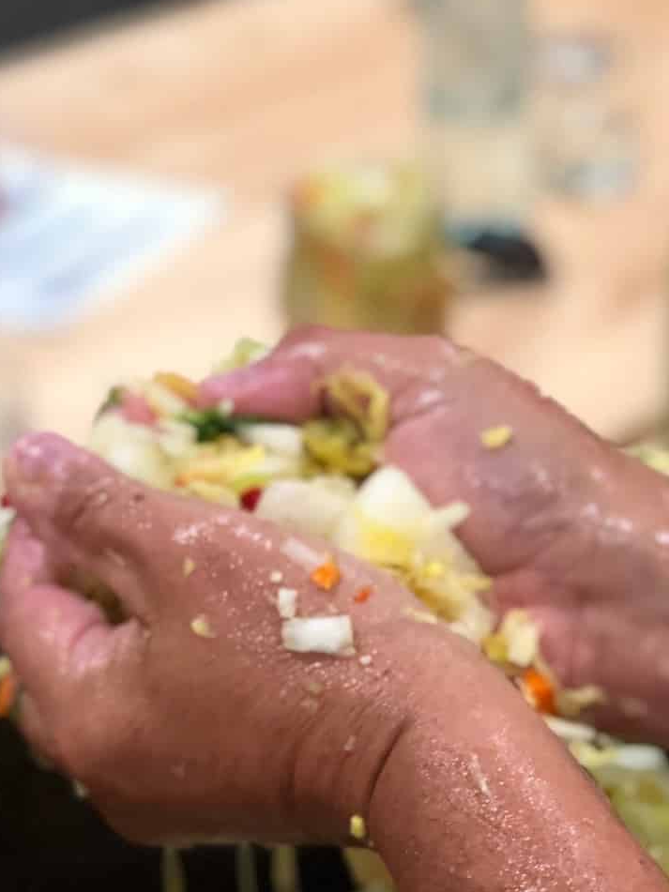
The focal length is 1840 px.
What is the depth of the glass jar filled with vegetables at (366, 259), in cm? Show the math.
Opposite edges: (366, 164), (366, 331)
Physical size ~ 9.8 cm
Size in the image = 331 - 164 = 167 px
Distance = focal length * physical size / size in the image = 1840 * 9.8 / 167 = 108.0 cm
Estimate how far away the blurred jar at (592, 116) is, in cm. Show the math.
Opposite edges: (574, 32), (592, 201)
Physical size ~ 12.8 cm
Size in the image = sqrt((592 - 574)**2 + (201 - 32)**2) = 170 px
Distance = focal length * physical size / size in the image = 1840 * 12.8 / 170 = 138.5 cm
